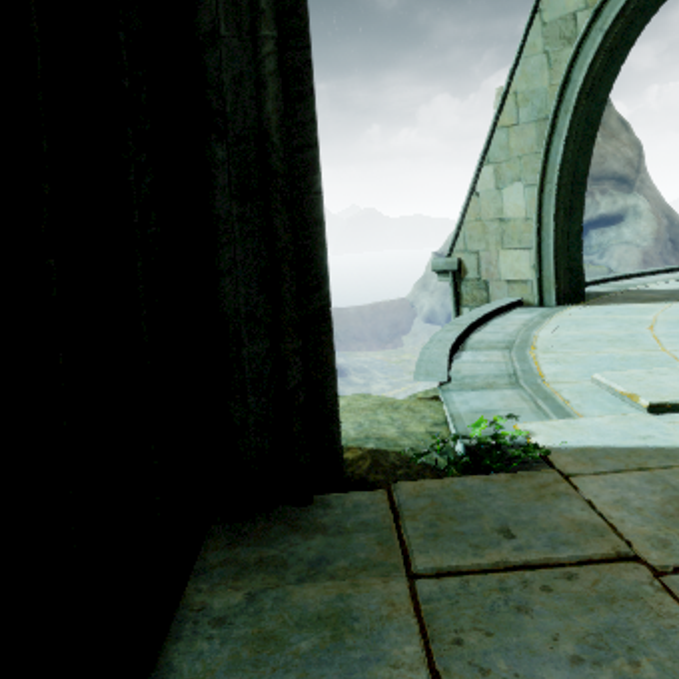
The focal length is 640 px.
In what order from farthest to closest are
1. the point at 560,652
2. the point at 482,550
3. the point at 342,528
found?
the point at 342,528 → the point at 482,550 → the point at 560,652

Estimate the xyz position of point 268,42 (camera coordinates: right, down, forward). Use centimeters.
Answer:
(-32, -134, 268)

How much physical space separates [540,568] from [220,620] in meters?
1.09

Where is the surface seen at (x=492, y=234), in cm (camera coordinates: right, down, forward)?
(211, -150, 871)

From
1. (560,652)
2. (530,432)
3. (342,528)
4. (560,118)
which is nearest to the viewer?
(560,652)

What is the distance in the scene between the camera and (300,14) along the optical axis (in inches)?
113

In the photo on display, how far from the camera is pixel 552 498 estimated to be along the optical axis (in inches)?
113

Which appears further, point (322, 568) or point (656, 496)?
point (656, 496)

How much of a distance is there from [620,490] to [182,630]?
73.9 inches

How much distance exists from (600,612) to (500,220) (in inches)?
277

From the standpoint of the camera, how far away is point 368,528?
9.27ft

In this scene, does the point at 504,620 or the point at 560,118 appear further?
the point at 560,118

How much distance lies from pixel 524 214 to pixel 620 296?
1757 millimetres

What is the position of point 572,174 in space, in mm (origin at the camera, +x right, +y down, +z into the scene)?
(2939, -2119, 7838)

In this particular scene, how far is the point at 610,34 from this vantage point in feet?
23.2

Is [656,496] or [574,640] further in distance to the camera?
[656,496]

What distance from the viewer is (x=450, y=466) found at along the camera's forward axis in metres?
3.32

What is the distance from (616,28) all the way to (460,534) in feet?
22.4

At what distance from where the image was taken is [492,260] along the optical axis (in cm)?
880

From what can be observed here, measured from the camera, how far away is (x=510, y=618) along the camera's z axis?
215 cm

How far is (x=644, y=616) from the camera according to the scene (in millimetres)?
2107

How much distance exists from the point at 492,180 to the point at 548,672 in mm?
7464

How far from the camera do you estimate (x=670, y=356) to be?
528 cm
